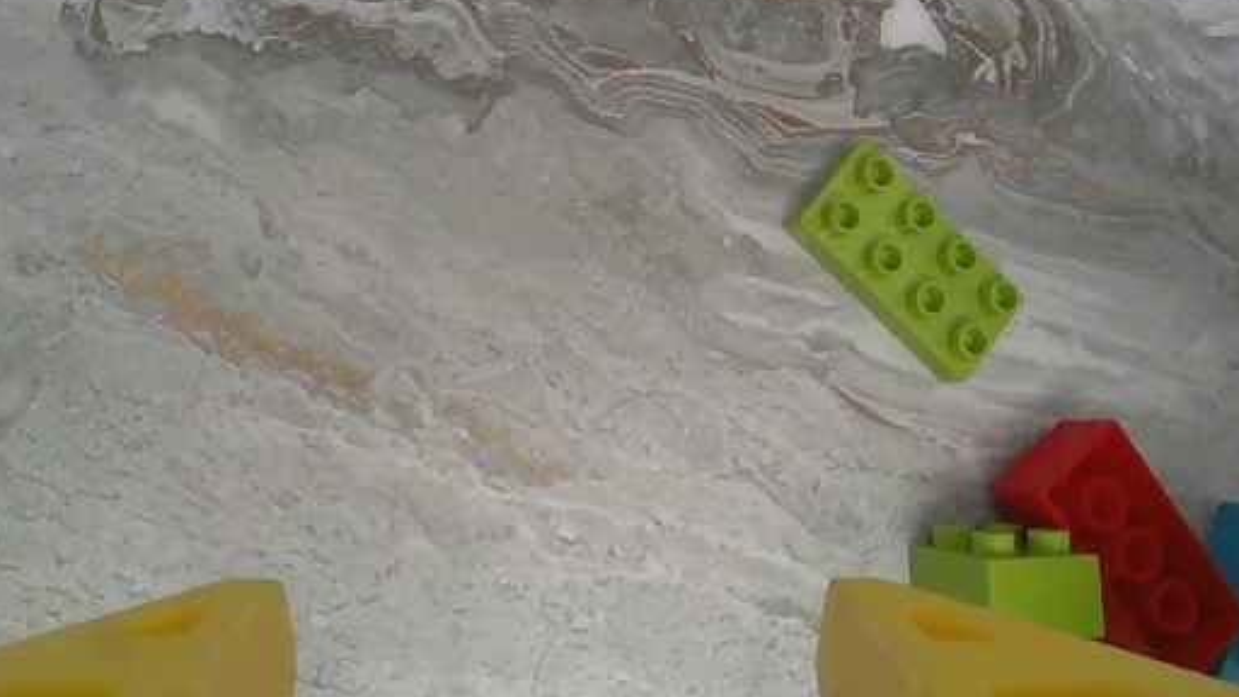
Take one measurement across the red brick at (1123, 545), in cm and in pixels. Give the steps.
Actual size ≈ 7.0 cm
Edge pixels: (1038, 441), (1219, 663)
Size in pixels = √((1219 - 1038)² + (663 - 441)²) = 286 px
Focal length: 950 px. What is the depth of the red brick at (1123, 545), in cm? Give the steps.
Depth = focal length × actual size / size in pixels = 950 × 7.0 / 286 = 23.3 cm
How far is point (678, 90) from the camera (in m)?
0.255
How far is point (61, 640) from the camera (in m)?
0.076
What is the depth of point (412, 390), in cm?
22.7
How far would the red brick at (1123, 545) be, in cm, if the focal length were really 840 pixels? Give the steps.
Depth = focal length × actual size / size in pixels = 840 × 7.0 / 286 = 20.6 cm
